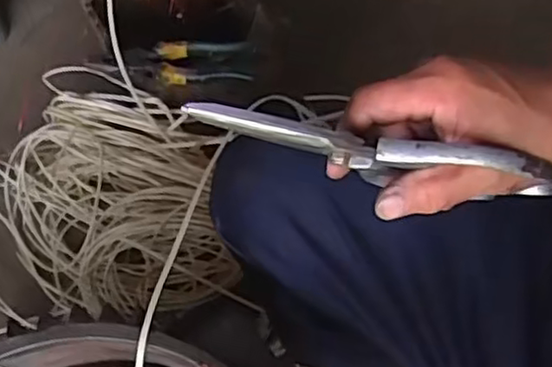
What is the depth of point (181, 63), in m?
0.767
